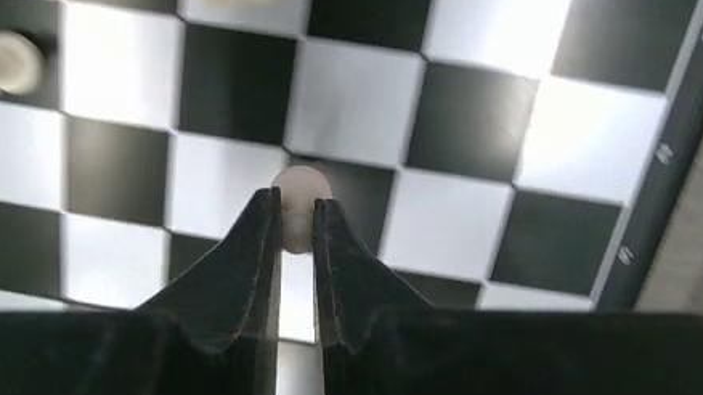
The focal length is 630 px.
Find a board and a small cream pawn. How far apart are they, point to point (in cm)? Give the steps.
Board: pixel (493, 47), depth ≈ 15.8 cm
Small cream pawn: pixel (5, 65), depth ≈ 16.3 cm
Offset in the image plane ≈ 12.6 cm
Depth offset = 16.3 - 15.8 = 0.5 cm
Straight-line distance = √(offset in the image plane² + depth offset²) = √(12.6² + 0.5²) = 12.6 cm
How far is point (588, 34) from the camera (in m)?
0.155
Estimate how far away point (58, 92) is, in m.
0.172
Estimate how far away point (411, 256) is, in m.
0.182
